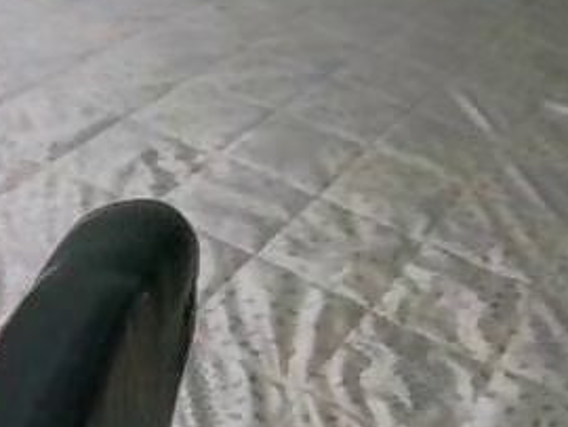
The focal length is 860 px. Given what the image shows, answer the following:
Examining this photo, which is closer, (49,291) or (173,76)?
(49,291)

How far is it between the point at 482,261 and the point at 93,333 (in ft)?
1.91

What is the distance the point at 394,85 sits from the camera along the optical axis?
83.2 centimetres

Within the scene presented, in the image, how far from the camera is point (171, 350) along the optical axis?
0.311 ft

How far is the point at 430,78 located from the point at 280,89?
16.2 cm

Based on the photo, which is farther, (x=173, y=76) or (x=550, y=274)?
(x=173, y=76)

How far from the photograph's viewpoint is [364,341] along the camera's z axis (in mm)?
551

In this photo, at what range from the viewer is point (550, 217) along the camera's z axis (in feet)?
2.26

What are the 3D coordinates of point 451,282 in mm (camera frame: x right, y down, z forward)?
(120, 50, 607)

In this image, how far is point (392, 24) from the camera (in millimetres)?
942

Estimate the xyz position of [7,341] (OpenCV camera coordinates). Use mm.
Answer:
(-23, 11, 74)

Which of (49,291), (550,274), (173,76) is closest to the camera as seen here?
(49,291)

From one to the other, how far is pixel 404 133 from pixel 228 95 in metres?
0.16

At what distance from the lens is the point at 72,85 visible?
752 millimetres

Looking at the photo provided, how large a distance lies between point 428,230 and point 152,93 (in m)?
0.28

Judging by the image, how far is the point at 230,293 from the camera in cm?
57.2

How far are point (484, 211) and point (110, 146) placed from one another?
301 mm

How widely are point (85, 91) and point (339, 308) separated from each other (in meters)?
0.32

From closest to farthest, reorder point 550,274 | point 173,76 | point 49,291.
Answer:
point 49,291
point 550,274
point 173,76

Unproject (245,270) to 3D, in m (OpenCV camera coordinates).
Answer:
(-0.025, 0.039, 0.591)

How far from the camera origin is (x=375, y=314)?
572 mm

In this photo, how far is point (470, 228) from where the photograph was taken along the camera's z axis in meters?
0.66

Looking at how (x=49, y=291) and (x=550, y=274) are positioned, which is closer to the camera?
(x=49, y=291)
